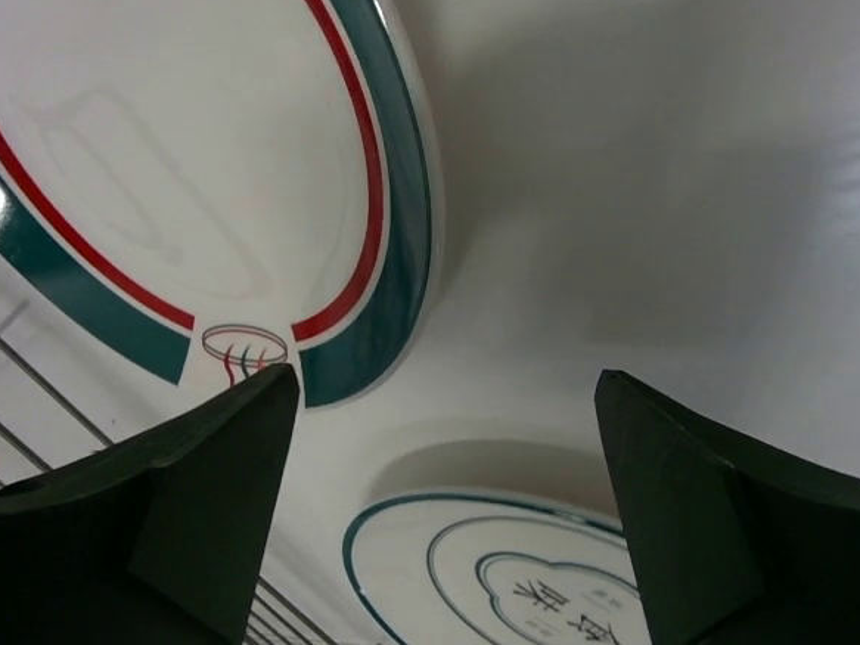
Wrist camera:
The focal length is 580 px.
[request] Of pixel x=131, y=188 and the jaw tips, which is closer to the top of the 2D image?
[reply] Pixel x=131, y=188.
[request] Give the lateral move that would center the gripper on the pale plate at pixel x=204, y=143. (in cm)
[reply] left: 7
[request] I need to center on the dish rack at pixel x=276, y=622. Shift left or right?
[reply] left
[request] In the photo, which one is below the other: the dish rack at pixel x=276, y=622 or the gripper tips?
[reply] The dish rack at pixel x=276, y=622.
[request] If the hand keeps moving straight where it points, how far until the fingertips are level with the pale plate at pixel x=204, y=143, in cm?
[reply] 6
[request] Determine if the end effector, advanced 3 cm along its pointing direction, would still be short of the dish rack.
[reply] No.
